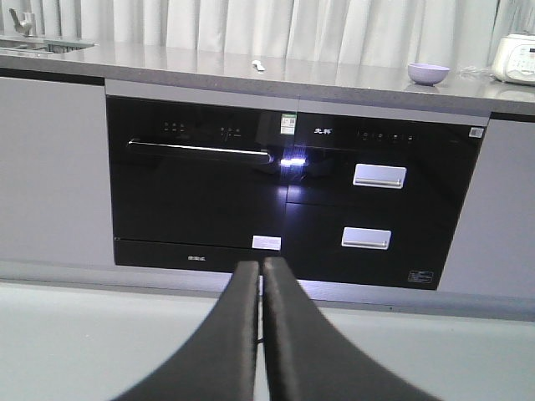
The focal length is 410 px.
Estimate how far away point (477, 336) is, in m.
1.49
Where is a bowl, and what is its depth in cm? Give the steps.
Location: (428, 73)
Edge pixels: (408, 73), (445, 76)
Size in the image = √((445 − 408)² + (76 − 73)²) = 37 px
Actual size ≈ 11.5 cm
Distance = focal length × actual size / size in the image = 410 × 11.5 / 37 = 127.4 cm
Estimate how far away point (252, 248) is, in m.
1.47
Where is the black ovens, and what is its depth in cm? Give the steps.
Location: (200, 193)
Edge pixels: (111, 180), (460, 208)
Size in the image = √((460 − 111)² + (208 − 180)²) = 350 px
Actual size ≈ 115.6 cm
Distance = focal length × actual size / size in the image = 410 × 115.6 / 350 = 135.4 cm
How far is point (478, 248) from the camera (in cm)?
145.9
